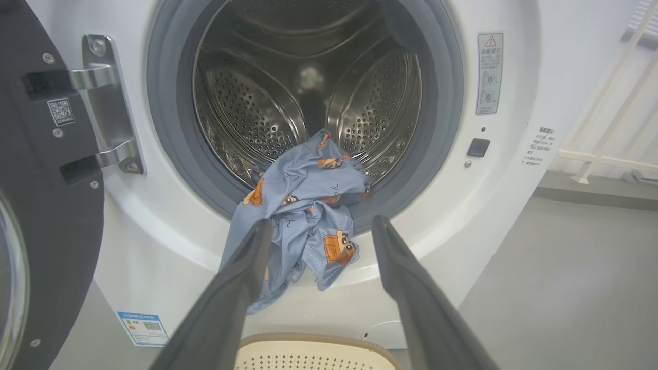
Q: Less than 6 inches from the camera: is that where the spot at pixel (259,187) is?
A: no
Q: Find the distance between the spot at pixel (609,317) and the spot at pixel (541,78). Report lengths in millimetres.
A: 893 millimetres
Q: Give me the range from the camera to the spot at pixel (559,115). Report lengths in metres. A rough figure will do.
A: Approximately 0.27 metres.
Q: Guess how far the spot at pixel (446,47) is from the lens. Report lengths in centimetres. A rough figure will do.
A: The depth is 24 centimetres.
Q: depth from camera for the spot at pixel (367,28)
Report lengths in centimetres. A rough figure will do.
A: Its depth is about 52 centimetres.
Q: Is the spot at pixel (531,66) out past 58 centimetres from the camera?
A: no
